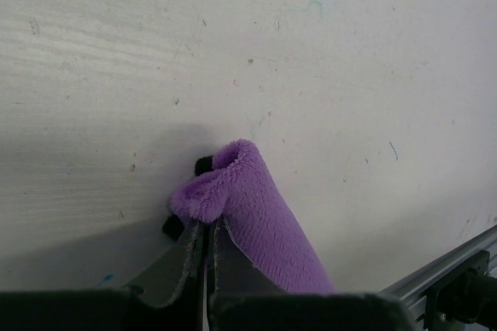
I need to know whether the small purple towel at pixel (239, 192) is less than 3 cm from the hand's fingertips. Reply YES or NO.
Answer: YES.
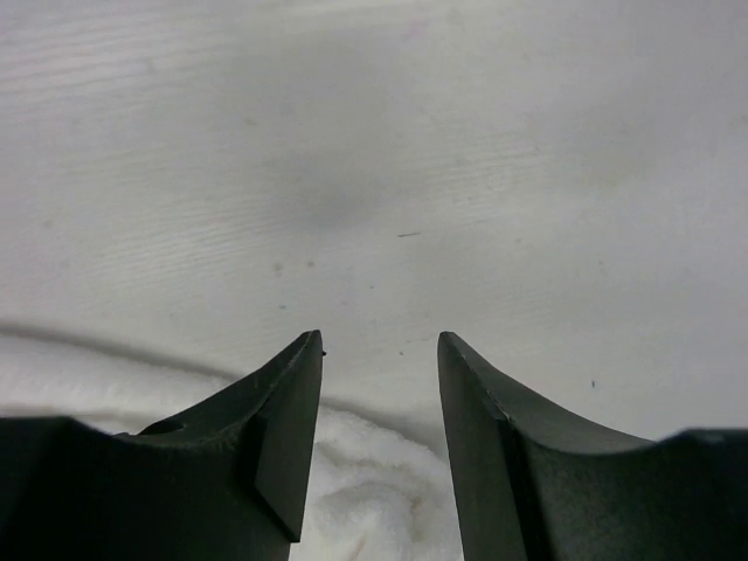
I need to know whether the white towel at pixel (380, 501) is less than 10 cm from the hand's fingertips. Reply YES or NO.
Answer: NO.
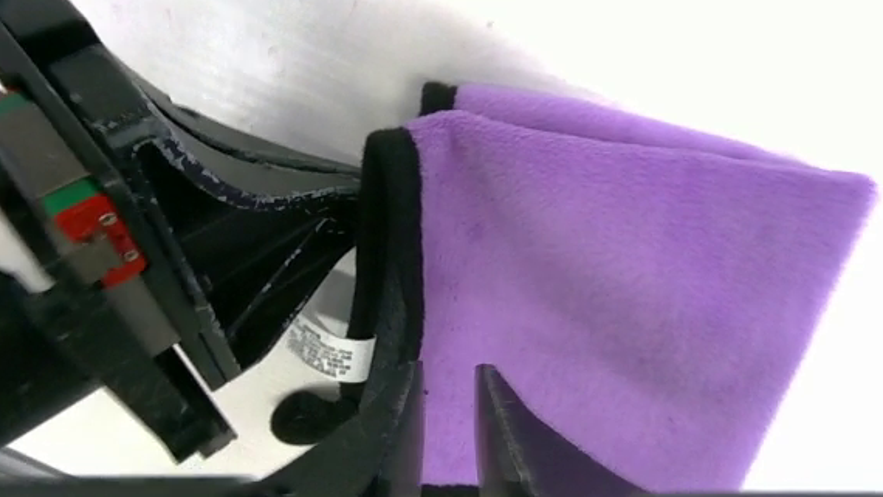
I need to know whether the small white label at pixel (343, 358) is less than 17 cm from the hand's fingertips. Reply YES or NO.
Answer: YES.
